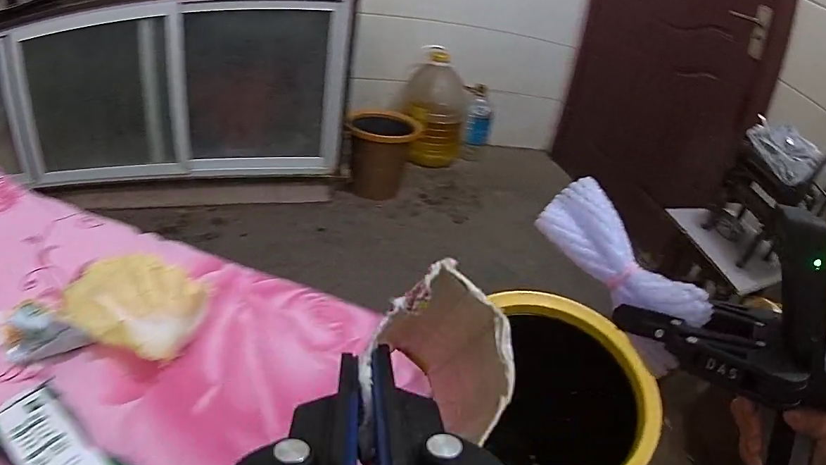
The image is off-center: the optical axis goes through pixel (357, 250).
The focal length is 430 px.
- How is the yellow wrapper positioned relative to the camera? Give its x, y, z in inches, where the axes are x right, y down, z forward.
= -8.3, 1.7, 14.5
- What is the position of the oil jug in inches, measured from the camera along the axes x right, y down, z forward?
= 12.1, -24.0, 66.5
